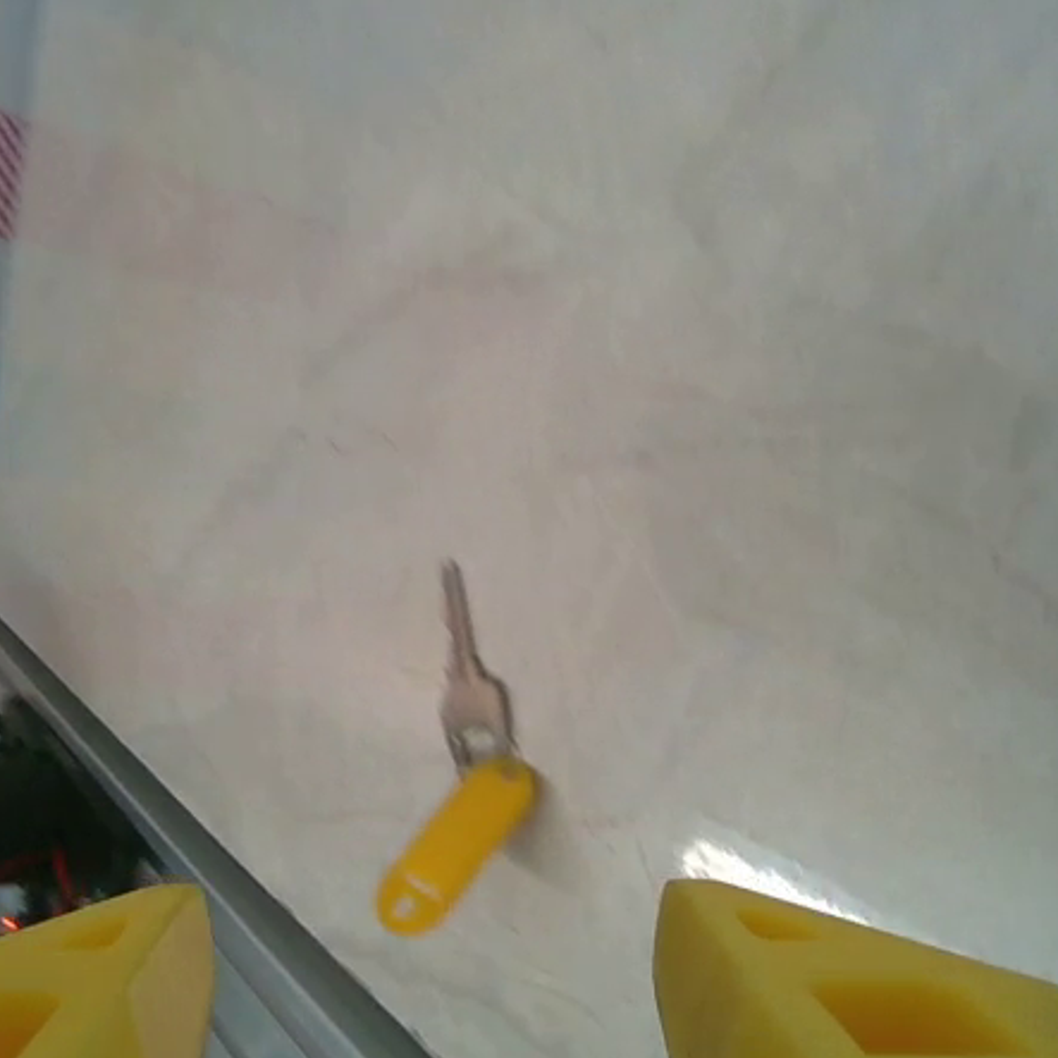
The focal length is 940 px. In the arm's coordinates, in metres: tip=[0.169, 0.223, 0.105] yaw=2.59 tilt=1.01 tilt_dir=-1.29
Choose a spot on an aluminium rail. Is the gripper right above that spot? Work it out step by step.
Aluminium rail: at (261, 958)
Spot straight below the gripper: (886, 837)
Offset right in the picture ≈ -0.204 m
Offset up in the picture ≈ -0.056 m
Picture right, in the arm's axes = (cos(yaw), sin(yaw)) = (cos(2.59), sin(2.59)) = (-0.852, 0.524)
Picture up, in the arm's axes = (-sin(yaw), cos(yaw)) = (-0.524, -0.852)
Move = offset right * picture right + offset up * picture up = -0.204 * (-0.852, 0.524) + (-0.056) * (-0.524, -0.852) = (0.203, -0.059) m
New position = tip + move = (0.169, 0.223) + (0.203, -0.059) = (0.372, 0.164) m
Length of the move = sqrt(0.203^2 + (-0.059)^2) = 0.211 m
Lined up (within 0.02 m)? 0.211 >= 0.02, so no
